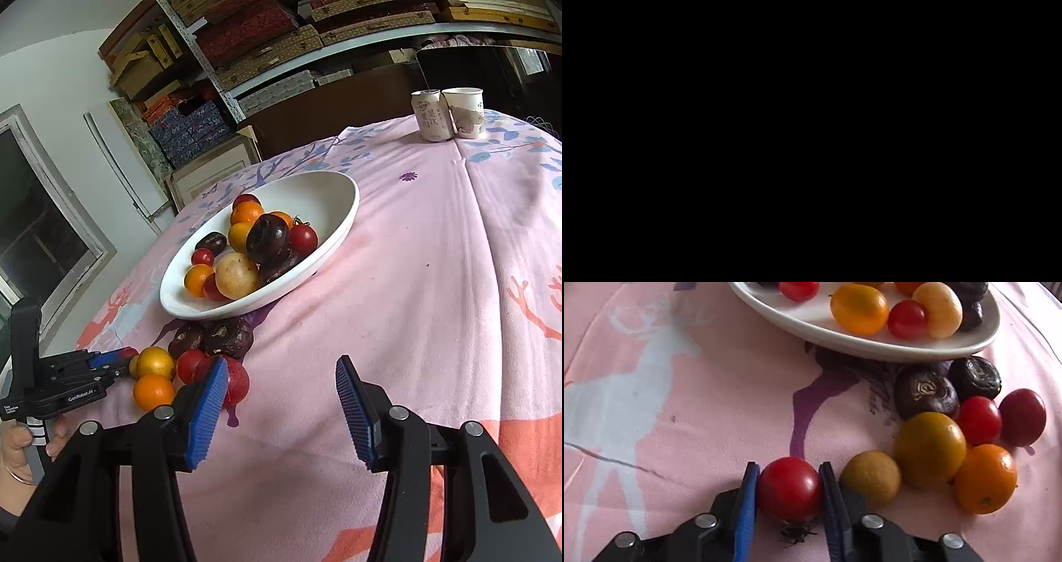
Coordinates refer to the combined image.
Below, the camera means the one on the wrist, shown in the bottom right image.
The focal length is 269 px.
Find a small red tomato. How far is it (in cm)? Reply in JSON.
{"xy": [789, 488], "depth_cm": 10.4}
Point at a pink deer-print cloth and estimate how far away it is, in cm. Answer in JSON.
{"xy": [626, 389], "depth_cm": 15.6}
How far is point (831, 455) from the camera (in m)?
0.14
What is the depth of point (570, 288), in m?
0.26
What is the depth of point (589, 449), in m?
0.13
